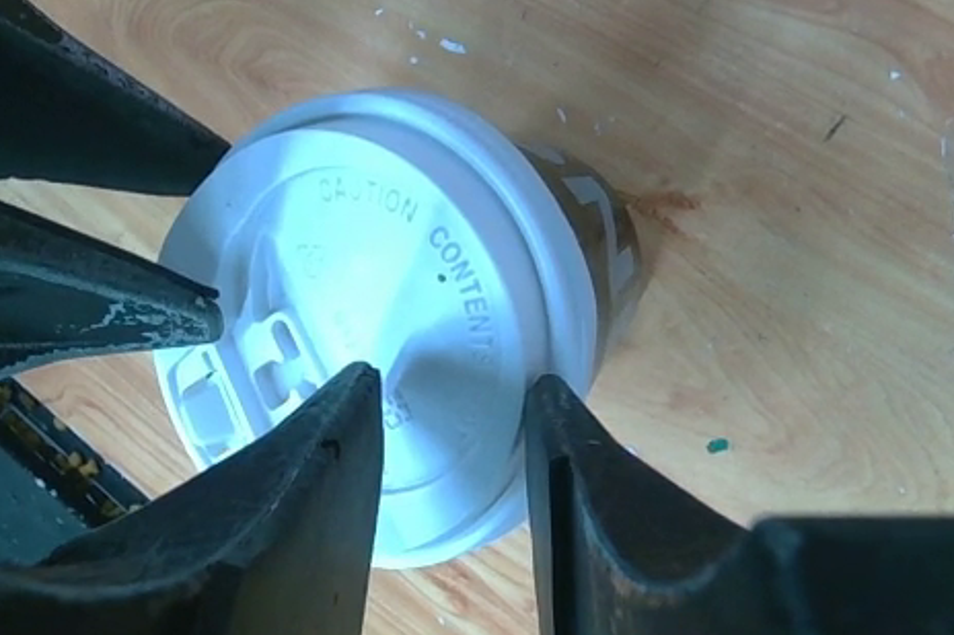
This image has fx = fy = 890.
* **the white lid near x=373, y=231 forward separation from the fingertips along the gripper's axis (meters):** 0.020
* **the white lid near x=373, y=231 lateral displacement from the jaws (meters):** 0.014 to the left
